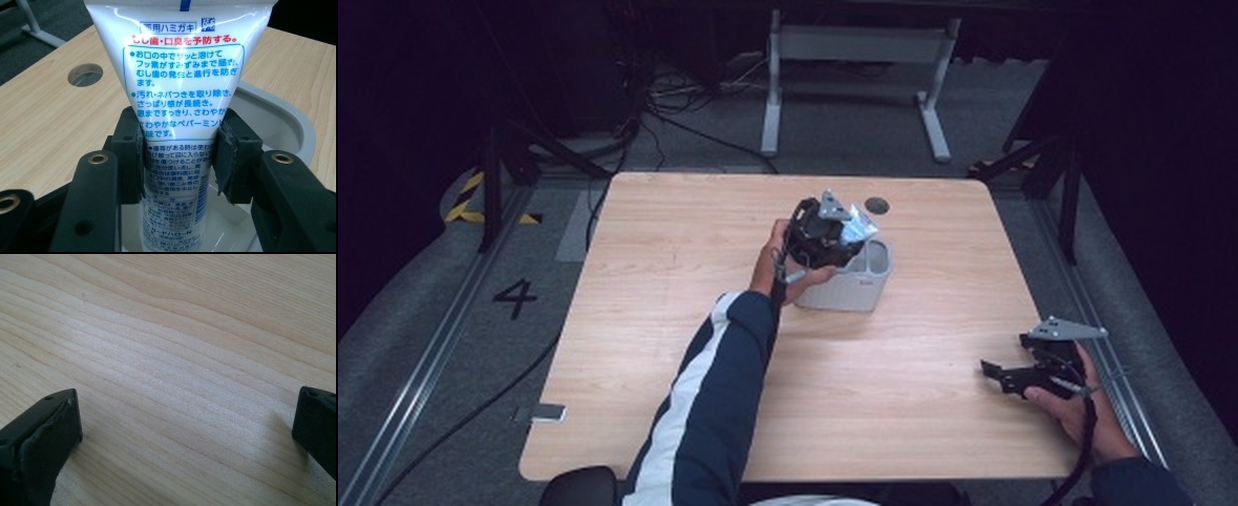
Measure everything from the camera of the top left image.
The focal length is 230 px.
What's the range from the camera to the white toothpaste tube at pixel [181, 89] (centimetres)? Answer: Around 8.4 centimetres.
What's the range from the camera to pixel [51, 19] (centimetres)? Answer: Around 168.2 centimetres.
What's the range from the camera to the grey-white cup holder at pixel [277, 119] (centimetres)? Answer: Around 13.7 centimetres.
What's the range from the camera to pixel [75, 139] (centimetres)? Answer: Around 25.2 centimetres.
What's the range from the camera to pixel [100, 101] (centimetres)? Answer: Around 28.8 centimetres.
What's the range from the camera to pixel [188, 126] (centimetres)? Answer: Around 8.8 centimetres.
